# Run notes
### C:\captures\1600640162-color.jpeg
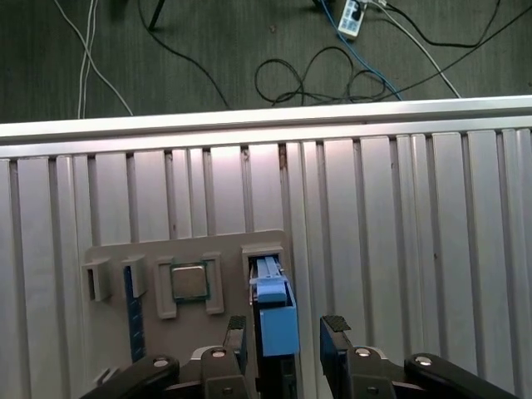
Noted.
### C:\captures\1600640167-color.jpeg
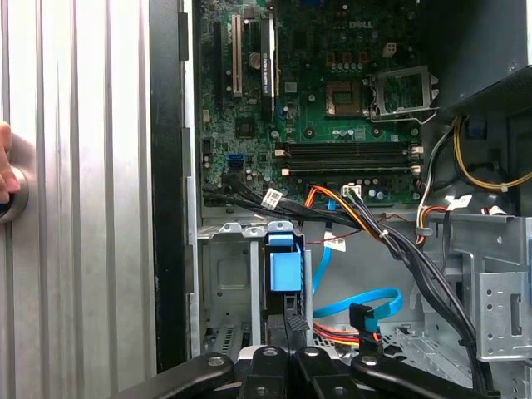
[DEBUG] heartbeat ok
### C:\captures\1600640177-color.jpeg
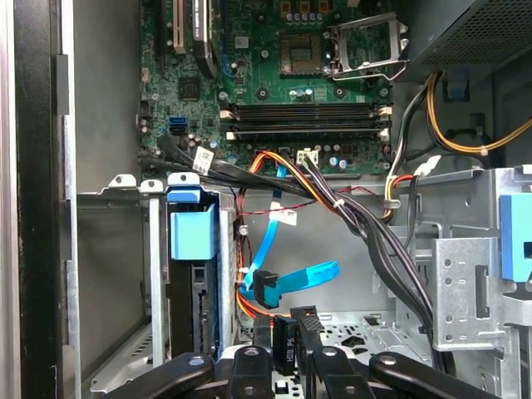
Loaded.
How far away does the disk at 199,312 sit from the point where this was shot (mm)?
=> 187
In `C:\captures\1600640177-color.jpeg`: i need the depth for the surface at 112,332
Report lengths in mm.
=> 251
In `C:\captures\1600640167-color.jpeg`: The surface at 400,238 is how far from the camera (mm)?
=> 309
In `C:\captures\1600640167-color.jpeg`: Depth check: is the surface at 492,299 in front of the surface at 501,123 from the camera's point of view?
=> Yes
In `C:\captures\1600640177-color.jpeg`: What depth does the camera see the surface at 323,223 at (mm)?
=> 338
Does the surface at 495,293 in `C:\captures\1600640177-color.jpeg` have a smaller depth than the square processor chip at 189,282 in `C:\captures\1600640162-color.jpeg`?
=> Yes
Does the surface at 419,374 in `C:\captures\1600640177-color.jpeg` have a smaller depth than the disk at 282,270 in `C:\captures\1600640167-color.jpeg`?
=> Yes
